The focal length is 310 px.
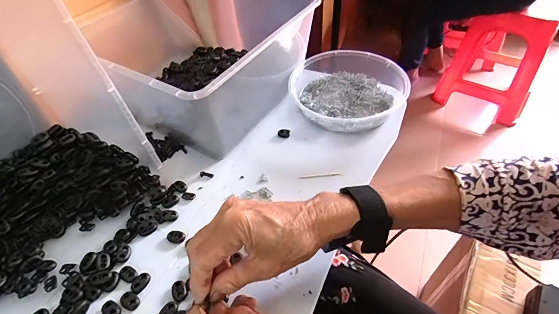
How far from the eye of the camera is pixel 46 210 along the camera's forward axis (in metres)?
0.404

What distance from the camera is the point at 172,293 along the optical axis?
32.9cm

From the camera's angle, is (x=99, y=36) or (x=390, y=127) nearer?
(x=390, y=127)

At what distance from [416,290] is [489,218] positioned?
0.903 m

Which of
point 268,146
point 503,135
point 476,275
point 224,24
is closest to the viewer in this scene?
point 268,146

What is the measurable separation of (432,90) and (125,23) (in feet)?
6.166

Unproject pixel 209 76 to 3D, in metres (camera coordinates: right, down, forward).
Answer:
(-0.114, -0.131, 0.514)

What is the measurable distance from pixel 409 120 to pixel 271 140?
1.275 m

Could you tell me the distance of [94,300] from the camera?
1.083 feet

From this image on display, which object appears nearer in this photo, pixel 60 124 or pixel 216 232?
pixel 216 232

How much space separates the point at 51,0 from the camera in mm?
290

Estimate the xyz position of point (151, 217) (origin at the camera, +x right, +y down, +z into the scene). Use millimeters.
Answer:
(-161, 76, 395)

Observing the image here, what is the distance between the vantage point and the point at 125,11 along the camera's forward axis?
56.9cm

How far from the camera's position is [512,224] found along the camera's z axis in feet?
0.860

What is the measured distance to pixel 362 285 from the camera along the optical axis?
38.9 centimetres

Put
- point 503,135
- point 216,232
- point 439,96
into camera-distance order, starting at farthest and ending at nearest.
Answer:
point 439,96 > point 503,135 > point 216,232

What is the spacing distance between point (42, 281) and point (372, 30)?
1945 mm

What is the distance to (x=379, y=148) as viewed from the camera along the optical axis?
18.05 inches

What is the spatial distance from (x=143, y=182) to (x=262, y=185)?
0.533 ft

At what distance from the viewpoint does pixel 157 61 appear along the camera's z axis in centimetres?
65.7

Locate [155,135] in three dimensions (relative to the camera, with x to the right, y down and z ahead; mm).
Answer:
(-202, -34, 513)

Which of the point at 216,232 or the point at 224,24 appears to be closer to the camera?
the point at 216,232

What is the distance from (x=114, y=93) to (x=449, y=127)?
5.577 ft
